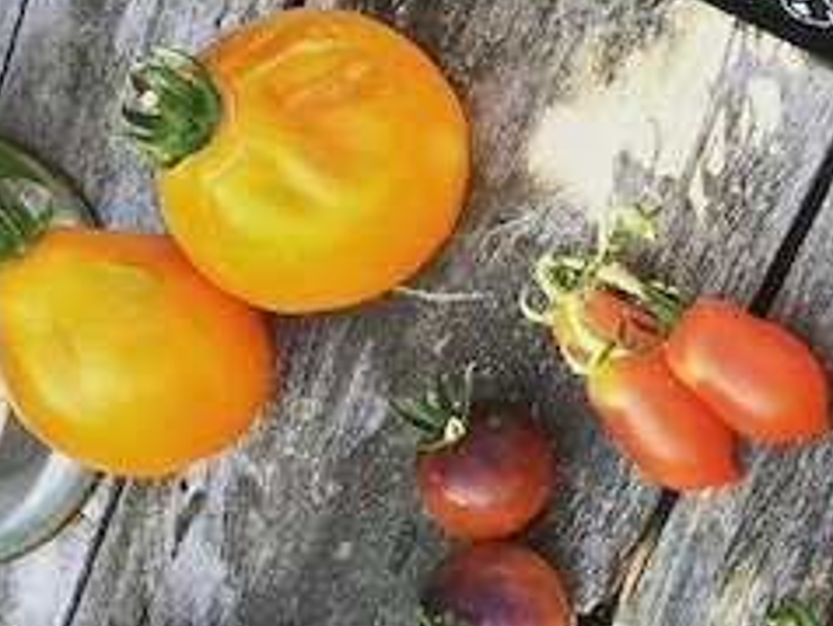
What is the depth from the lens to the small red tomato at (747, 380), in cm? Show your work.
Edges: (682, 311), (823, 432)
Real size parallel to the image plane ≈ 4.0 cm
Size in pixels = √((823 − 682)² + (432 − 311)²) = 186 px
Focal length ≈ 1870 px
Depth = focal length × real size / size in pixels = 1870 × 4.0 / 186 = 40.2 cm
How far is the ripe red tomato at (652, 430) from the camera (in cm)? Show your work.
Edges: (605, 357), (722, 488)
Real size parallel to the image plane ≈ 3.8 cm
Size in pixels = √((722 − 605)² + (488 − 357)²) = 176 px
Depth = focal length × real size / size in pixels = 1870 × 3.8 / 176 = 40.4 cm
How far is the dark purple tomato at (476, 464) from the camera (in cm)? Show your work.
Edges: (413, 474), (556, 474)
Real size parallel to the image plane ≈ 3.2 cm
Size in pixels = 556 − 413 = 143 px
Depth = focal length × real size / size in pixels = 1870 × 3.2 / 143 = 41.8 cm
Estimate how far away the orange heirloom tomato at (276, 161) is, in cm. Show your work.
Edges: (124, 131), (470, 131)
Real size parallel to the image plane ≈ 7.5 cm
Size in pixels = 470 − 124 = 346 px
Depth = focal length × real size / size in pixels = 1870 × 7.5 / 346 = 40.5 cm
